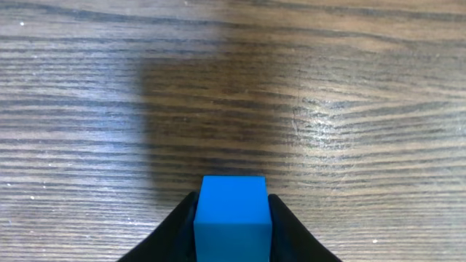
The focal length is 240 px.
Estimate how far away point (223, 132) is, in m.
0.092
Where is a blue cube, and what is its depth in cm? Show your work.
Position in the image: (231, 220)
Opposite edges: (195, 219), (270, 219)
Size in pixels = 270 − 195 = 75 px
Real size ≈ 2.5 cm
Distance = focal length × real size ÷ size in pixels = 240 × 2.5 ÷ 75 = 8.0 cm
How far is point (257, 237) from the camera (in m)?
0.077
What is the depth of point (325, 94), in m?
0.086
